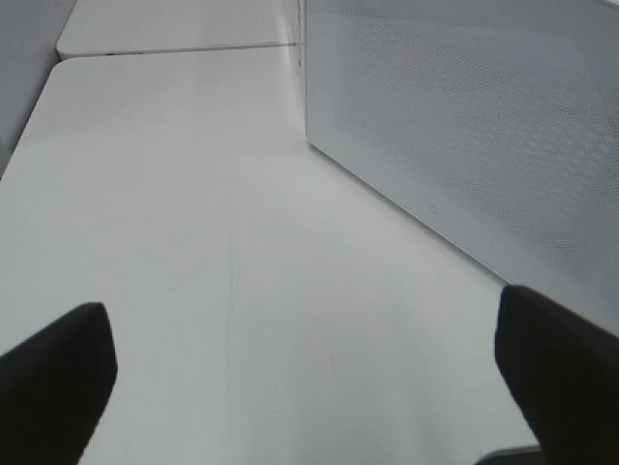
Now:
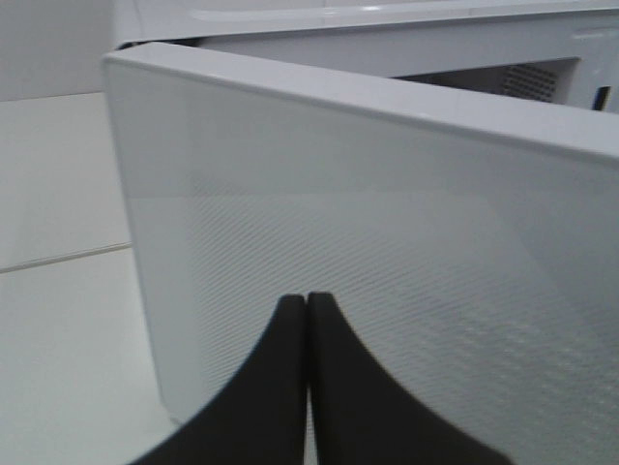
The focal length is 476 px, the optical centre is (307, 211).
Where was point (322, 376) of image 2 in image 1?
on the gripper
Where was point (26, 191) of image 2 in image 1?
out of view
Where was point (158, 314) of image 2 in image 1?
[313, 69]
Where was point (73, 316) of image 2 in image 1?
[244, 84]
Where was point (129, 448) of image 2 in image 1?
[282, 157]
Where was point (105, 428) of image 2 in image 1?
[268, 146]
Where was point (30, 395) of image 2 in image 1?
[223, 124]
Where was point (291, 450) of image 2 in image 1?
on the gripper
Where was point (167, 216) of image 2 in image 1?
out of view
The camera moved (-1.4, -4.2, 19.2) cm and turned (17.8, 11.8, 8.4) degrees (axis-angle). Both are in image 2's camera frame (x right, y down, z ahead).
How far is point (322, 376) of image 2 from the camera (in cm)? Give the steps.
Same point in image 1: it moves with the camera, so can't triangulate
Depth ≈ 8.2 cm
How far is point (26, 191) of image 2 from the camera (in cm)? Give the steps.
Same point in image 1: out of view, so can't triangulate
Depth ≈ 66.2 cm
